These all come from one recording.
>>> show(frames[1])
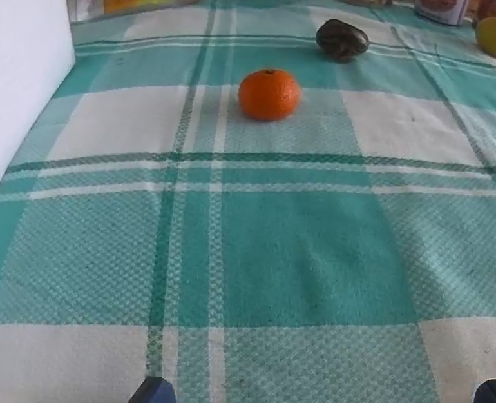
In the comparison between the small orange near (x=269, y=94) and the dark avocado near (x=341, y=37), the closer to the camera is the small orange.
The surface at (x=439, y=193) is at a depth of 188 mm.
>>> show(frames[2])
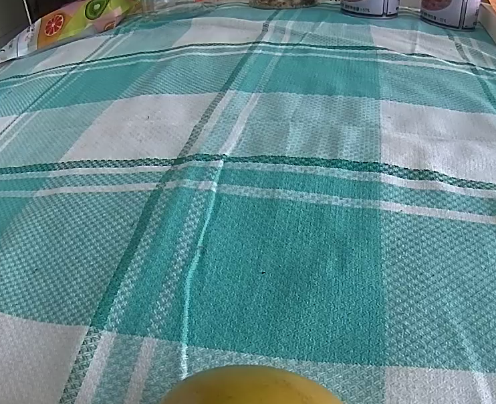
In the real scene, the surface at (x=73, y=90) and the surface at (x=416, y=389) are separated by 326 mm, point to point.
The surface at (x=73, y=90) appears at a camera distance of 316 mm.
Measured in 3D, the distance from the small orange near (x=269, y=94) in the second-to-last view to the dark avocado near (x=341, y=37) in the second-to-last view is 109 mm.
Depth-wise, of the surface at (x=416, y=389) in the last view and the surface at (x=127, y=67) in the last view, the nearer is the surface at (x=416, y=389) in the last view.
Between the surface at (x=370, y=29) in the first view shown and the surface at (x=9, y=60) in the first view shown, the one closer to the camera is the surface at (x=9, y=60) in the first view shown.
